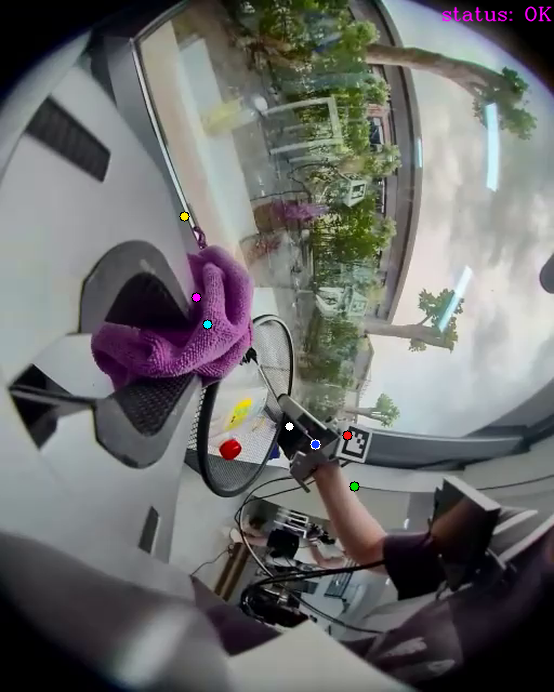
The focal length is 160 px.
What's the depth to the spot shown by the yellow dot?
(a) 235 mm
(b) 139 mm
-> a
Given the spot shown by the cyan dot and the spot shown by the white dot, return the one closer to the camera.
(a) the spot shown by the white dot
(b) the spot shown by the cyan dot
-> b
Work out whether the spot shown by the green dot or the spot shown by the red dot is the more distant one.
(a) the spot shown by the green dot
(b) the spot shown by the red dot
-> a
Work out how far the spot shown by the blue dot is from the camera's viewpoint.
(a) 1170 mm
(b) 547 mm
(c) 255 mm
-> c
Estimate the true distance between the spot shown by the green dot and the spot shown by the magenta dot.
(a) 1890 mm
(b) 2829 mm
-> a
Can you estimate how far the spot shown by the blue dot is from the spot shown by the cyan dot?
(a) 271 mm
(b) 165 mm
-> a
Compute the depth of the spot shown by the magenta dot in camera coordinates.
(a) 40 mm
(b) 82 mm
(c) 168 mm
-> b
